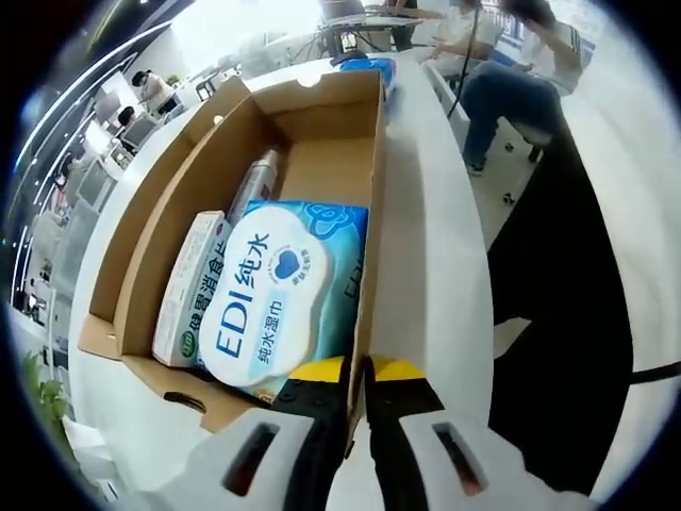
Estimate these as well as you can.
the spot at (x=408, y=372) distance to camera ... 0.08 m
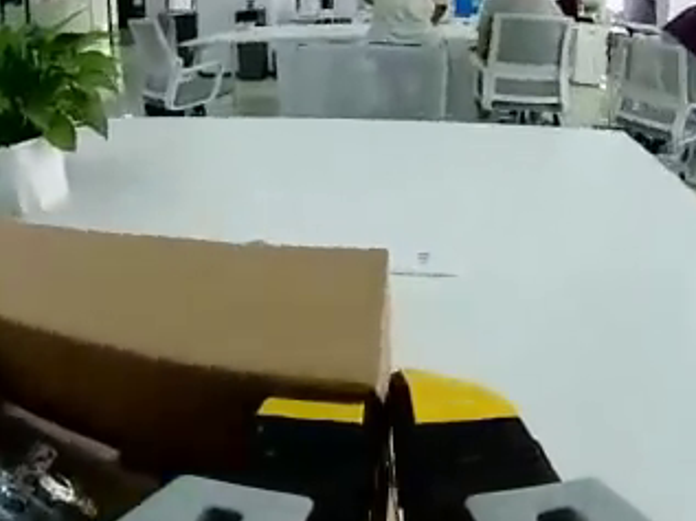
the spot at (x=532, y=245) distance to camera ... 0.56 m
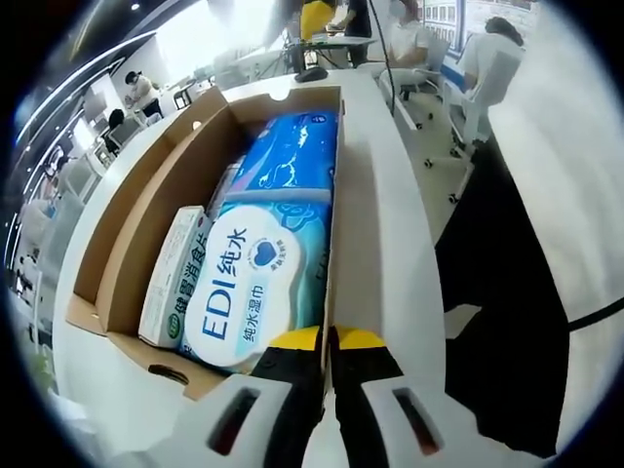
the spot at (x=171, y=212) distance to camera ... 0.15 m
